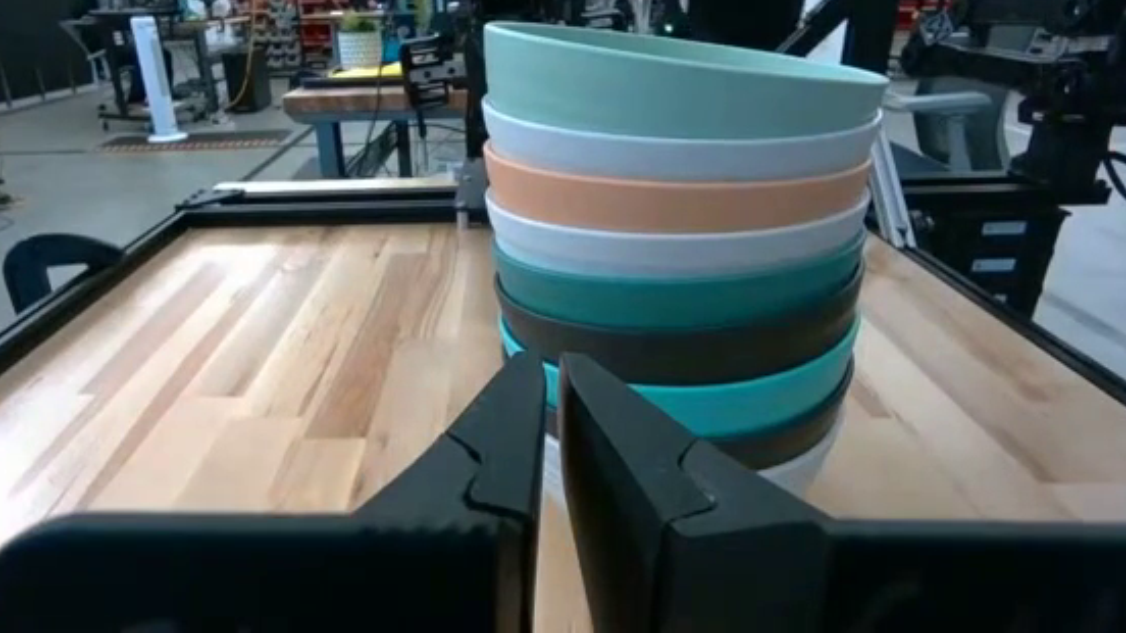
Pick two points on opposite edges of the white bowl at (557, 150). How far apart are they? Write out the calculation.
Physical size ≈ 12.7 cm
Edge pixels: (491, 136), (870, 150)
Size in the image = √((870 − 491)² + (150 − 136)²) = 379 px
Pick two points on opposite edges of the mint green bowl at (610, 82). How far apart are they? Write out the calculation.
Physical size ≈ 12.9 cm
Edge pixels: (486, 68), (875, 111)
Size in the image = √((875 − 486)² + (111 − 68)²) = 391 px
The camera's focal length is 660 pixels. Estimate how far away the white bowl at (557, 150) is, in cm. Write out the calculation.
Depth = focal length × physical size ÷ size in the image = 660 × 12.7 ÷ 379 = 22.1 cm
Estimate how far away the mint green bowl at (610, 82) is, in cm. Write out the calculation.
Depth = focal length × physical size ÷ size in the image = 660 × 12.9 ÷ 391 = 21.8 cm
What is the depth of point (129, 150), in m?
4.92
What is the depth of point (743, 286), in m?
0.22
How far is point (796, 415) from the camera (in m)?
0.24
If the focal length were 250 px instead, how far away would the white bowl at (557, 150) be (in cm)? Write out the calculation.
Depth = focal length × physical size ÷ size in the image = 250 × 12.7 ÷ 379 = 8.4 cm
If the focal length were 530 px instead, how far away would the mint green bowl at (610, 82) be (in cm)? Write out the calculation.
Depth = focal length × physical size ÷ size in the image = 530 × 12.9 ÷ 391 = 17.5 cm
